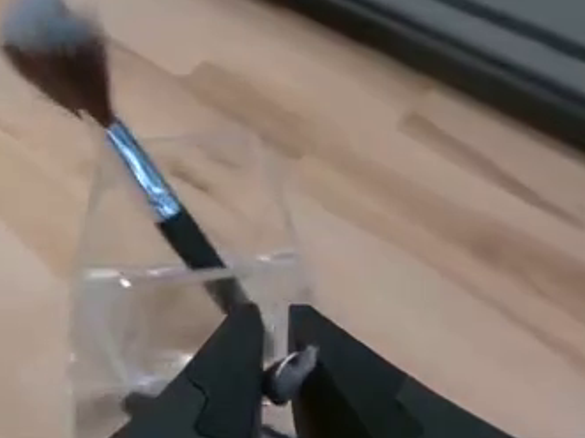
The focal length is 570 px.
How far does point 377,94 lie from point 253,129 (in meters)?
0.075

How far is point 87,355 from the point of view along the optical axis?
221mm

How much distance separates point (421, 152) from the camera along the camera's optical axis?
1.008 ft

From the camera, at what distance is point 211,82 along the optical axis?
329 mm

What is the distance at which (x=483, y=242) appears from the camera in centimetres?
27.6

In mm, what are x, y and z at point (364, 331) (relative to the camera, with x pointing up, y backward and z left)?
(-47, -245, -29)

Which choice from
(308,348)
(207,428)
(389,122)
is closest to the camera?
(207,428)

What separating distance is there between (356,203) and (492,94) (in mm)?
105

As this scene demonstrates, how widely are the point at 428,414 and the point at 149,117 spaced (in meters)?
0.272

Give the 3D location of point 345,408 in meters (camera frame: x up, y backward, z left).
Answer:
(-0.023, -0.071, -0.006)

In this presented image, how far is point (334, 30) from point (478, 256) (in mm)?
172

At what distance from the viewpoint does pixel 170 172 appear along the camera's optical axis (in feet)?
0.940

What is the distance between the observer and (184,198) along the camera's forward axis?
277mm

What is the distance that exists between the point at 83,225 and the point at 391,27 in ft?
0.680

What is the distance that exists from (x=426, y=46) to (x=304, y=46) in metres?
0.071

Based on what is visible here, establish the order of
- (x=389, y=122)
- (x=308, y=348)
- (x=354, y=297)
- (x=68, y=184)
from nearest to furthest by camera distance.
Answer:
(x=308, y=348)
(x=354, y=297)
(x=68, y=184)
(x=389, y=122)

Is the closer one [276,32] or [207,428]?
[207,428]

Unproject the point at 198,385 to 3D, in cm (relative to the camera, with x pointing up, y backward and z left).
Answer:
(-2.1, -7.0, 1.2)

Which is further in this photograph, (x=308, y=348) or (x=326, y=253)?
(x=326, y=253)

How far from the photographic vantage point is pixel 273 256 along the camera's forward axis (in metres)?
0.261

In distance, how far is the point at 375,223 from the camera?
27.8cm

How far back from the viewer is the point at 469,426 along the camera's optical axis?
6.4 cm

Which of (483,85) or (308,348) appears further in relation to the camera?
(483,85)
